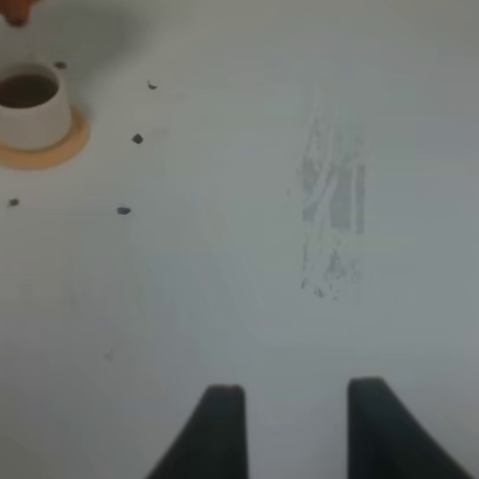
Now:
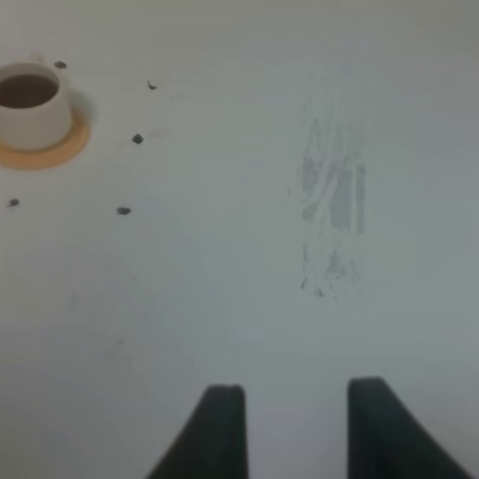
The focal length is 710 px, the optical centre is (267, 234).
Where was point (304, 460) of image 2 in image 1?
[303, 460]
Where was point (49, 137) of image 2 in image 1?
[49, 137]
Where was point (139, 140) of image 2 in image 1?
[139, 140]
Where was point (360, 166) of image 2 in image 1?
[360, 166]
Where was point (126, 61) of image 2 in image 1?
[126, 61]
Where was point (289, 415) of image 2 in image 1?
[288, 415]
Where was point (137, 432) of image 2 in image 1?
[136, 432]
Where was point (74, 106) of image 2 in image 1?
[73, 106]
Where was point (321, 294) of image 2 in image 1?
[321, 295]
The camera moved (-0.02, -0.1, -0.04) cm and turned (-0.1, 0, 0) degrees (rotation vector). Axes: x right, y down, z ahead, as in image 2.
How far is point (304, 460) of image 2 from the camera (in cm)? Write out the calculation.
Same point in image 1: (303, 460)
Lens distortion: small
With the camera's turn undone = (303, 460) rotated by (0.1, 0, 0) degrees = (303, 459)
Parallax in x = 303 - 304 = -1 px, too small to triangulate
Depth ≈ 36.8 cm
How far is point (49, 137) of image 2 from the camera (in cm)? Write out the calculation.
Same point in image 1: (49, 137)
Lens distortion: small
With the camera's turn undone = (49, 137) rotated by (0.1, 0, 0) degrees = (49, 136)
Parallax in y = 136 - 137 = -1 px, too small to triangulate
Depth ≈ 48.9 cm
